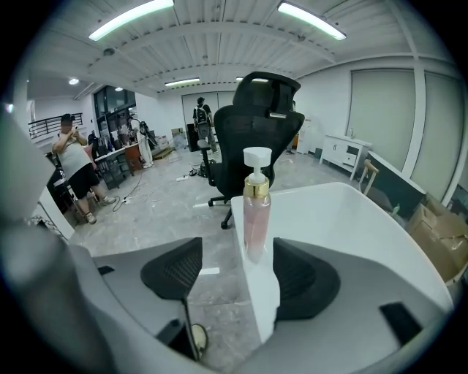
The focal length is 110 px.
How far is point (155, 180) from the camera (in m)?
1.978
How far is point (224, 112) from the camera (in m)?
0.390
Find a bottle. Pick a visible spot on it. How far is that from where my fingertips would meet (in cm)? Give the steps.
Where the fingertips would meet: at (229, 237), depth ≈ 10.7 cm
Bottle: at (257, 200), depth ≈ 15.6 cm
Forward = object depth - fingertip depth = 15.6 - 10.7 = 4.9 cm
Right of the fingertips ≈ 3.8 cm
Down from the fingertips ≈ -3.2 cm
Total distance = √(forward² + right² + down²) = √(4.9² + 3.8² + (-3.2)²) = 7.0 cm
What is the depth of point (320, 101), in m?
2.305
